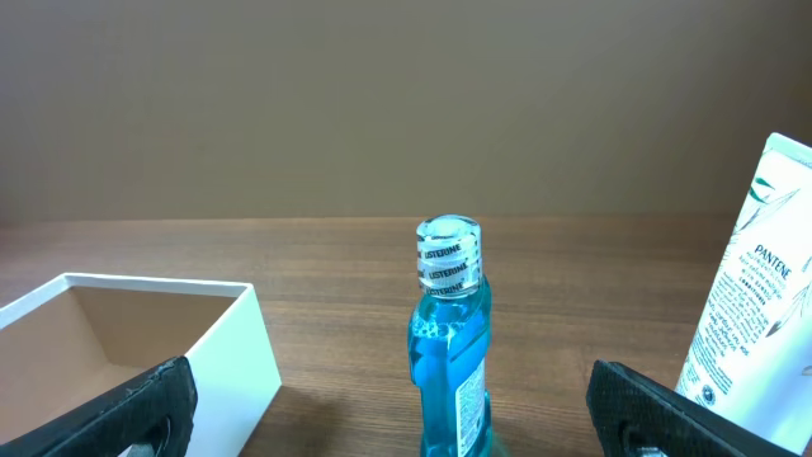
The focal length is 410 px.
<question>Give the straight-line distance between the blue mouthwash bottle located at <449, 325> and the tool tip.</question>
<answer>approximately 10.3 centimetres</answer>
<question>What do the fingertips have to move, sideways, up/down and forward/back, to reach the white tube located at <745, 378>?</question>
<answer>13.6 centimetres to the right / 5.1 centimetres down / 5.2 centimetres forward</answer>
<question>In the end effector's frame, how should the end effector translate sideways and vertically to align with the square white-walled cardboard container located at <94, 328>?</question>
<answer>27.5 centimetres to the left / 16.1 centimetres down</answer>
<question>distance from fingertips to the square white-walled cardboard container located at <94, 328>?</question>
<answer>approximately 38.7 centimetres</answer>
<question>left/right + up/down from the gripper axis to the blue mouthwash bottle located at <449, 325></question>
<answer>2.2 centimetres to the right / 5.2 centimetres down</answer>
